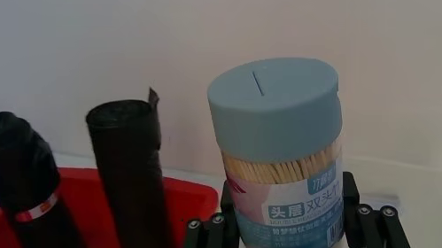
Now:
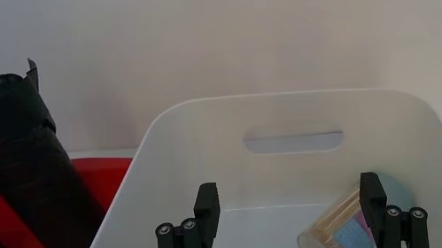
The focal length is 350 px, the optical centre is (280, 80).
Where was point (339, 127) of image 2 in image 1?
[396, 195]
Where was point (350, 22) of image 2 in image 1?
[416, 101]
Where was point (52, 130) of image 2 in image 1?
[158, 152]
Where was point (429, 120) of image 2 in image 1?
out of view
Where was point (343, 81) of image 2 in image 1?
[398, 150]
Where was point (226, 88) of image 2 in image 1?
hidden
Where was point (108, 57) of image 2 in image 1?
[197, 91]
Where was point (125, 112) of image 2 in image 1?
[196, 140]
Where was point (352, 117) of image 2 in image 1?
[410, 188]
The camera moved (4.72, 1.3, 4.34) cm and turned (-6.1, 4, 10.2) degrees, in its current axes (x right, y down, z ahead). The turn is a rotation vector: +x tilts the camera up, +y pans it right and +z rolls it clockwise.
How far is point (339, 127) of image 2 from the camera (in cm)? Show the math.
In image 1: (396, 195)
Lens distortion: small
With the camera's turn undone = (396, 195) rotated by (6.1, -4, -10.2) degrees = (381, 134)
Shift in x = 381 - 339 = 42 px
Pixels from centre = 381 - 280 = 101 px
Depth = (focal length * move right - pixels from centre * move ahead) / shift = (350 * 4.72 - 101 * 4.34) / 42 = (1652 - 438.34) / 42 = 1213.66 / 42 = 28.9 cm
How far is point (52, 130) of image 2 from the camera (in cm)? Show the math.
In image 1: (158, 152)
Lens distortion: small
With the camera's turn undone = (158, 152) rotated by (6.1, -4, -10.2) degrees = (144, 138)
Shift in x = 144 - 52 = 92 px
Pixels from centre = 144 - 280 = -136 px
Depth = (focal length * move right - pixels from centre * move ahead) / shift = (350 * 4.72 - (-136) * 4.34) / 92 = (1652 - (-590.24)) / 92 = 2242.24 / 92 = 24.4 cm
